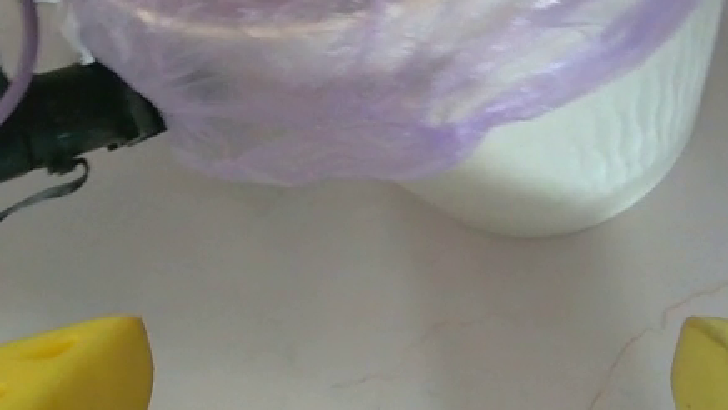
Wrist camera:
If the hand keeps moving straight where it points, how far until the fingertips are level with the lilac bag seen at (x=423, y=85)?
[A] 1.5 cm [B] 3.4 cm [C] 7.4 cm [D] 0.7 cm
C
